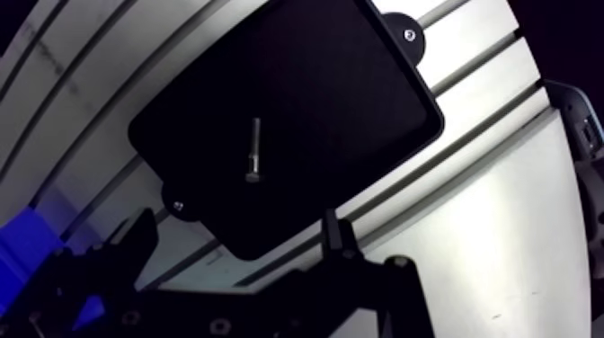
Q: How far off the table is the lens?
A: 246 mm.
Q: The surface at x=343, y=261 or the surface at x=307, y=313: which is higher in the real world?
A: The surface at x=307, y=313.
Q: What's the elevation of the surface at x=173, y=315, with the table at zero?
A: 179 mm.
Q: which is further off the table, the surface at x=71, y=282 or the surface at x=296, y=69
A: The surface at x=71, y=282.
